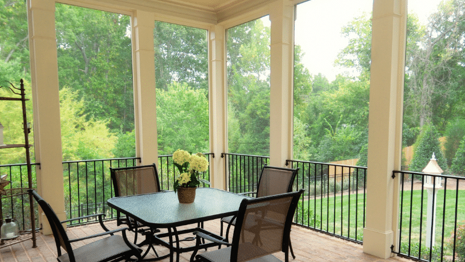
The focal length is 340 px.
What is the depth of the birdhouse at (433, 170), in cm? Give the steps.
Endpoints: (433, 152), (430, 188)
Real span: about 36.3 cm
Span in the image = sqrt((433 - 430)^2 + (188 - 152)^2) = 36 px
Depth = focal length * real span / span in the image = 340 * 36.3 / 36 = 342.8 cm
